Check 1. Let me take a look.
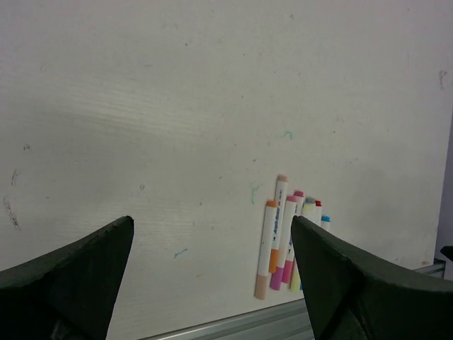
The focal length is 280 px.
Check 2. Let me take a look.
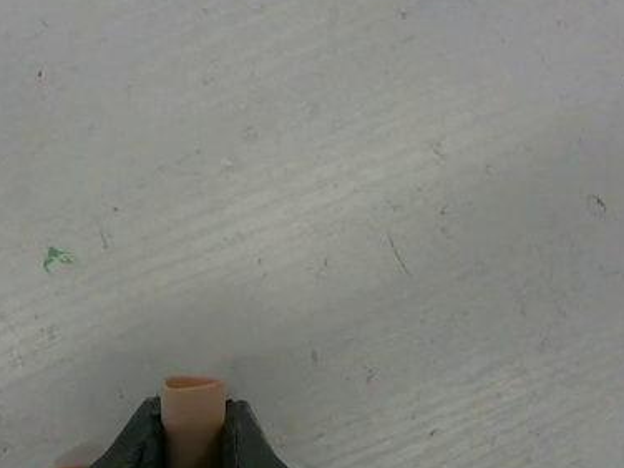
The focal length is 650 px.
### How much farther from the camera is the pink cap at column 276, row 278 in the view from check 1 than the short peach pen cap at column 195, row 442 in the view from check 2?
22.8 centimetres

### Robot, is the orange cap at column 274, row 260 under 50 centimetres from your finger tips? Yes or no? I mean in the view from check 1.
yes

